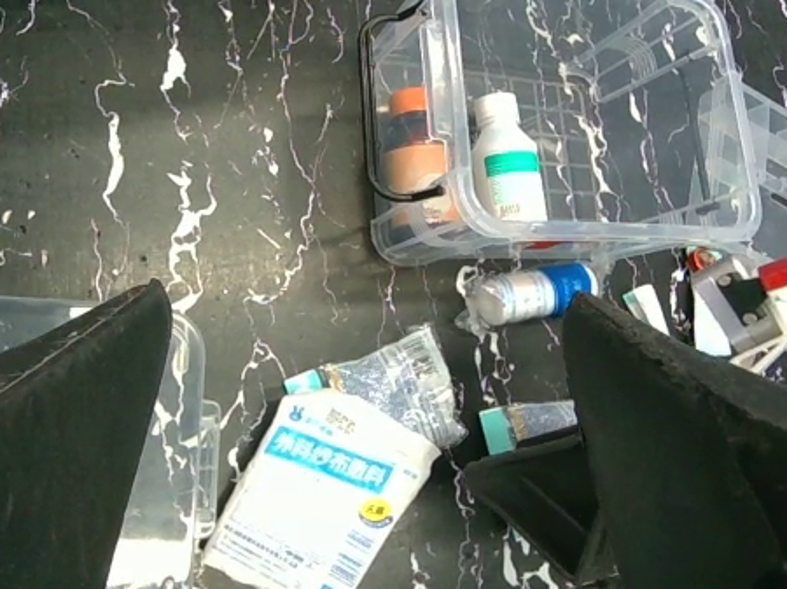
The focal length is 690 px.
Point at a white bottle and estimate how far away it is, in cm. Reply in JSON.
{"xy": [506, 156], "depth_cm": 44.5}
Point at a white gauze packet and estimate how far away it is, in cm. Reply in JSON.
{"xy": [334, 472], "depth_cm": 37.7}
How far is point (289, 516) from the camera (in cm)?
36.5
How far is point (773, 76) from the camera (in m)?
0.649
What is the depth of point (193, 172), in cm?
40.4
